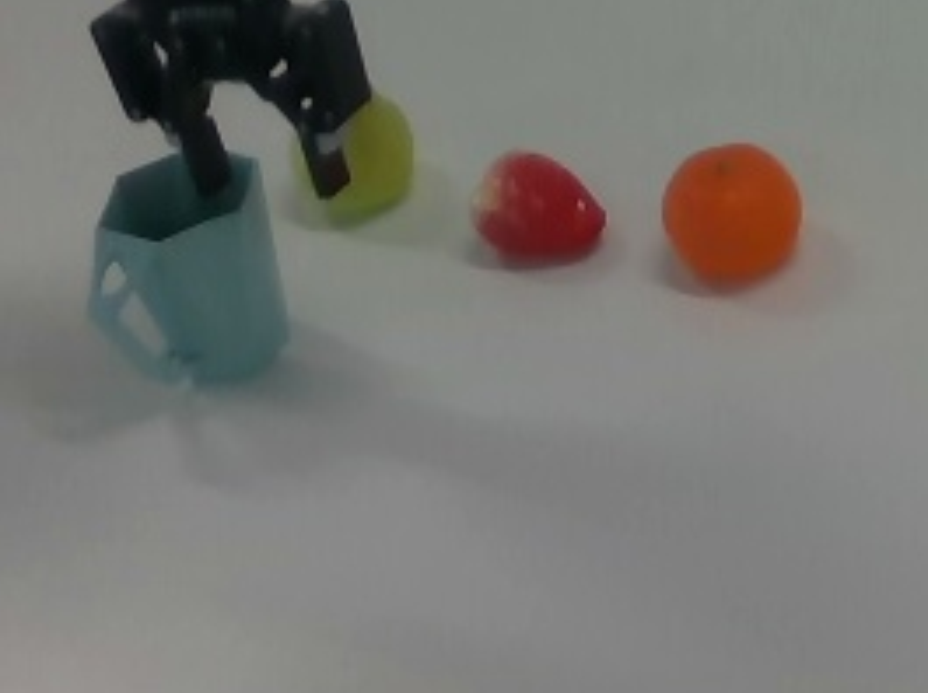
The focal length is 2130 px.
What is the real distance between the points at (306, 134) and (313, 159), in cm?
1.5
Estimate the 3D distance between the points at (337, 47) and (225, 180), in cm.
12.6
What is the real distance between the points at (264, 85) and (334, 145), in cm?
4.9
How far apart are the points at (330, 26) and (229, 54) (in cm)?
5.3
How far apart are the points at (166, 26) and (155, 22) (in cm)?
0.6
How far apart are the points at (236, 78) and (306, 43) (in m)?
0.06
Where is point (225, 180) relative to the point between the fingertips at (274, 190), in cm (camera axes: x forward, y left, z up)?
1.7, 3.0, 0.4
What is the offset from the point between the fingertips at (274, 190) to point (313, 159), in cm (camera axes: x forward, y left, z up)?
-3.6, -2.8, 1.8
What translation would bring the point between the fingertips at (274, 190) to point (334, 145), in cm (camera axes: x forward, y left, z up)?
-3.0, -3.7, 2.5
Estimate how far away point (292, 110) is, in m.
1.05
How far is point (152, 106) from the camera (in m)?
1.09
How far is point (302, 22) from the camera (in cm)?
101.8
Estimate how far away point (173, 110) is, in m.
1.08
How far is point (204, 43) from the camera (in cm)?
105.0
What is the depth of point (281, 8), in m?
1.04
